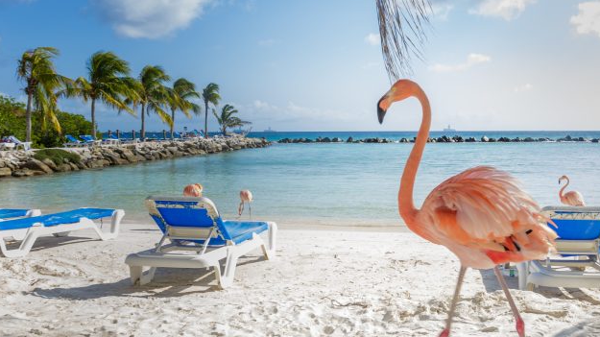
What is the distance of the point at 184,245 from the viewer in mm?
5502

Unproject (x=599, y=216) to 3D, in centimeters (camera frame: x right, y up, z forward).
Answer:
(292, -47, 432)

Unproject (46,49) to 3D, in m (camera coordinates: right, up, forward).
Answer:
(-14.00, 6.57, 24.37)

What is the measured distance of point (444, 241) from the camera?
82.3 inches

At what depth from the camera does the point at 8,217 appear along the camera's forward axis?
7.07m

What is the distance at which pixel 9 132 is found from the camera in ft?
83.8

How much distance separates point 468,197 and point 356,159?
3241 cm

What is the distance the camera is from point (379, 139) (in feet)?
256

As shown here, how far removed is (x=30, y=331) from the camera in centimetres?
338

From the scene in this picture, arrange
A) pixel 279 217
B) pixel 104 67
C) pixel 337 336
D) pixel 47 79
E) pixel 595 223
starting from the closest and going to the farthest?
1. pixel 337 336
2. pixel 595 223
3. pixel 279 217
4. pixel 47 79
5. pixel 104 67

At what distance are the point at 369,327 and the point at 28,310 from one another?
2.99m

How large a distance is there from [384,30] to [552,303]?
319 cm

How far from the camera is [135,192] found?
15172 mm

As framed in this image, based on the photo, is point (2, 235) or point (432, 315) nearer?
point (432, 315)

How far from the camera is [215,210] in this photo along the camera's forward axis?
4.73 metres

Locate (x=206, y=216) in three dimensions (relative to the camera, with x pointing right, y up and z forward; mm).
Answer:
(-1021, -526, 4854)

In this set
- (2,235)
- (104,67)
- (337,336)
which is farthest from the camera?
(104,67)

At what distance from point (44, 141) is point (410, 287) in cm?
2948

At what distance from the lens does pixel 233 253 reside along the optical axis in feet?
16.4

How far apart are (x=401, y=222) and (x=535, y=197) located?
6.35 metres

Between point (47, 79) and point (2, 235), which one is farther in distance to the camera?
point (47, 79)

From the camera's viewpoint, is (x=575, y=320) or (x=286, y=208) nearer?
(x=575, y=320)

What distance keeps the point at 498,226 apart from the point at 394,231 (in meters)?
6.97
